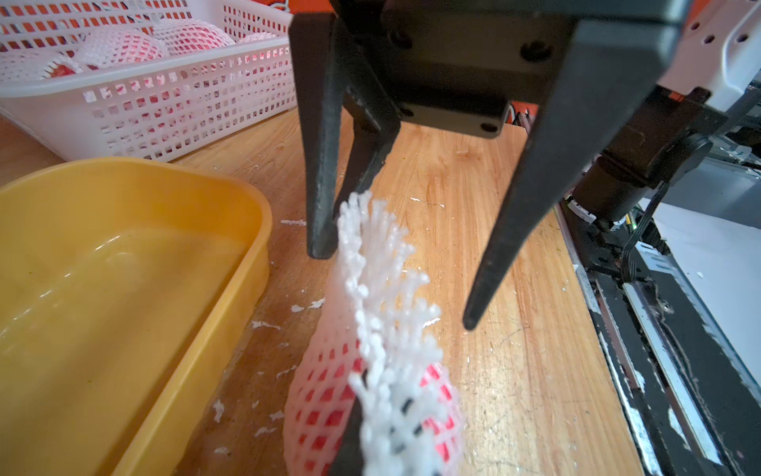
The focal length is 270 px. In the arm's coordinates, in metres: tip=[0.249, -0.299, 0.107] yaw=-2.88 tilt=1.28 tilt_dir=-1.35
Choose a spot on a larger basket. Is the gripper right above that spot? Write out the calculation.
Larger basket: at (152, 110)
Where the gripper would land: (367, 440)
Error right in the image ~ -0.220 m
Error up in the image ~ 0.223 m
Image right, in the arm's axes = (cos(yaw), sin(yaw)) = (cos(-2.88), sin(-2.88)) = (-0.966, -0.259)
Image up, in the arm's axes = (-sin(yaw), cos(yaw)) = (0.259, -0.966)
Move = error right * image right + error up * image up = -0.220 * (-0.966, -0.259) + 0.223 * (0.259, -0.966) = (0.270, -0.158) m
Target = tip + move = (0.249, -0.299) + (0.270, -0.158) = (0.519, -0.457) m
Length of the move = sqrt(0.270**2 + (-0.158)**2) = 0.313 m
Lined up (within 0.02 m)? 0.313 >= 0.02, so no
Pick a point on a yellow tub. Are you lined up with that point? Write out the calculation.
Yellow tub: at (136, 265)
Where the gripper would land: (367, 440)
Error right in the image ~ -0.185 m
Error up in the image ~ 0.098 m
Image right, in the arm's axes = (cos(yaw), sin(yaw)) = (cos(-2.88), sin(-2.88)) = (-0.966, -0.259)
Image up, in the arm's axes = (-sin(yaw), cos(yaw)) = (0.259, -0.966)
Move = error right * image right + error up * image up = -0.185 * (-0.966, -0.259) + 0.098 * (0.259, -0.966) = (0.204, -0.047) m
Target = tip + move = (0.249, -0.299) + (0.204, -0.047) = (0.453, -0.346) m
Length of the move = sqrt(0.204**2 + (-0.047)**2) = 0.209 m
Lined up (within 0.02 m)? 0.209 >= 0.02, so no
